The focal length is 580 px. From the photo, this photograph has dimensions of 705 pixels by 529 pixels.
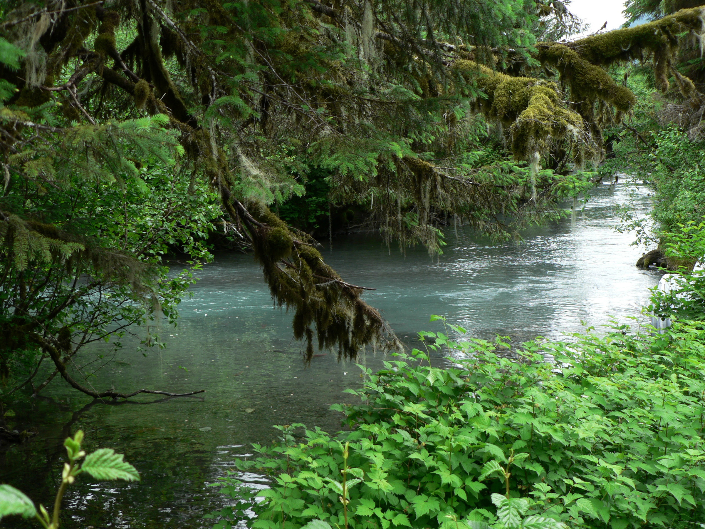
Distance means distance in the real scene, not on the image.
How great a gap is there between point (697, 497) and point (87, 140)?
11.5 ft

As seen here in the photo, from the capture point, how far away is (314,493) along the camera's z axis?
2.60 metres

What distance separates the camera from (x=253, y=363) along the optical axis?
11.3m

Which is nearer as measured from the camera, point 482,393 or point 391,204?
point 482,393

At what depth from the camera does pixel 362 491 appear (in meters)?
2.72

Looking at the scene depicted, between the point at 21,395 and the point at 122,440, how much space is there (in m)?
1.86

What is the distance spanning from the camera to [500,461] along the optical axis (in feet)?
9.25

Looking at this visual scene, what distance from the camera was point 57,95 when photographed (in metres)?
6.15

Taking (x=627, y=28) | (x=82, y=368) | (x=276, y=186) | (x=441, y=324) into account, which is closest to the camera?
(x=276, y=186)

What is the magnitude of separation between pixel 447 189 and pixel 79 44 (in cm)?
424

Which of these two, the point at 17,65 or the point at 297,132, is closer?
the point at 17,65

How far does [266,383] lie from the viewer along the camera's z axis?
32.9ft

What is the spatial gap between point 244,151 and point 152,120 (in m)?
2.14

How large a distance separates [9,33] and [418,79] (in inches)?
177

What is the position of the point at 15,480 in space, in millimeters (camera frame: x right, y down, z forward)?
(-3634, 2325, 6273)

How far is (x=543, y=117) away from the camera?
224 inches

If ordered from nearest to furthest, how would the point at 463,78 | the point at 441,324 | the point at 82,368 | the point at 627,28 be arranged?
the point at 463,78, the point at 627,28, the point at 82,368, the point at 441,324

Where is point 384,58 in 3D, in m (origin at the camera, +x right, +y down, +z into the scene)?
(0.35, -2.27, 6.41)

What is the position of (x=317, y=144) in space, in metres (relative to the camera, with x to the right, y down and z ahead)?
(-0.29, -1.00, 4.85)

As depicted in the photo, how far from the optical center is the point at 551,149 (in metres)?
7.06

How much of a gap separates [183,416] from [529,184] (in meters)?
5.87

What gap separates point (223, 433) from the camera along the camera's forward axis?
7.80m

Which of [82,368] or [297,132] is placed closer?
[297,132]
